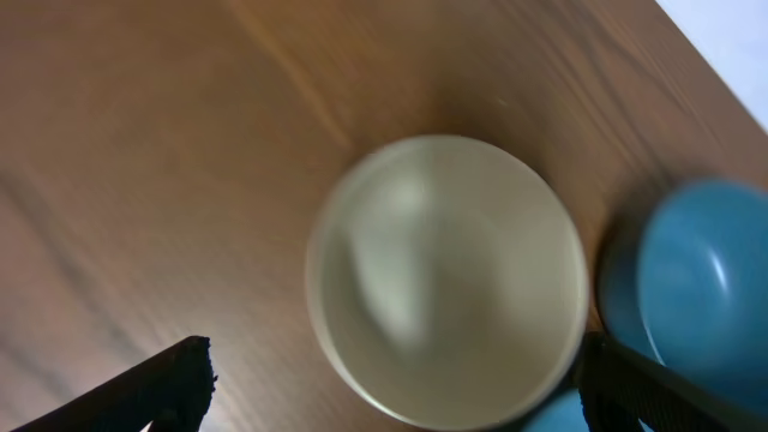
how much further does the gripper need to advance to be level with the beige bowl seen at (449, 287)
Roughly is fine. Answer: About 17 cm
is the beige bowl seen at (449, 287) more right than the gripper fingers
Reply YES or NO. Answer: YES
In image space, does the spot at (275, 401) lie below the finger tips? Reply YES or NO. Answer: YES
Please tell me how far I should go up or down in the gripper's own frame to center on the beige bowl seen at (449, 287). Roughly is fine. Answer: Down: 10 cm
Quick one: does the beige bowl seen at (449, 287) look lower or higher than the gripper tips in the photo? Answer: Higher
